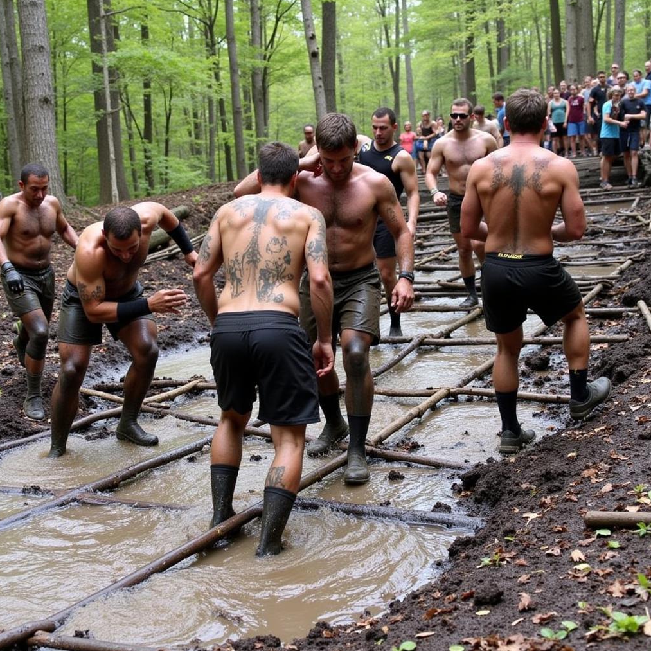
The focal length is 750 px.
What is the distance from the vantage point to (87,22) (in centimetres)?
2357

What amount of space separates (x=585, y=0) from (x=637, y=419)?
19737 mm

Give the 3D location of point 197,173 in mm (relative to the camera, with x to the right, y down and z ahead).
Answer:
(-4604, -5460, 26832)

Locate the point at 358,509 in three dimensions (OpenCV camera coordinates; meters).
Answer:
(0.19, 1.04, 4.23)

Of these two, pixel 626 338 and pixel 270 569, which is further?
pixel 626 338

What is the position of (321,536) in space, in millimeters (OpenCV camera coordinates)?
(-24, 1135, 4011)

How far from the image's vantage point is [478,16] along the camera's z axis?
26690 millimetres

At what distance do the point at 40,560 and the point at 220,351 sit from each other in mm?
1485

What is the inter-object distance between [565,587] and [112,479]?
318 centimetres

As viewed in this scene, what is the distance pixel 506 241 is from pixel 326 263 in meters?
1.29

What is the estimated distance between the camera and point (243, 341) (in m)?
3.77

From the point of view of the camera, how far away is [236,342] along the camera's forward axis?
12.4ft

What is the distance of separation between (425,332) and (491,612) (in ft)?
20.3

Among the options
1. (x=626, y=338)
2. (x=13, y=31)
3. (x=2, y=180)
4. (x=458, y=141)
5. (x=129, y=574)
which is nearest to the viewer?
(x=129, y=574)

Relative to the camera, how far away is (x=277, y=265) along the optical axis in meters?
3.93

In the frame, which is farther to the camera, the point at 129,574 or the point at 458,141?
the point at 458,141

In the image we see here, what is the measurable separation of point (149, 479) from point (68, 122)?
26010 millimetres

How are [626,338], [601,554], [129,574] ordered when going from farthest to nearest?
[626,338], [129,574], [601,554]

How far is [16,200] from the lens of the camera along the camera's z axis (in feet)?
23.2

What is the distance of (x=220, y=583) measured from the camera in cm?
353

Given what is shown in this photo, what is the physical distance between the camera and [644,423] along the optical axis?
4.38 metres

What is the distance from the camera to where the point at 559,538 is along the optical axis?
10.5ft

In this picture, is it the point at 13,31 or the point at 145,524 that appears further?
the point at 13,31
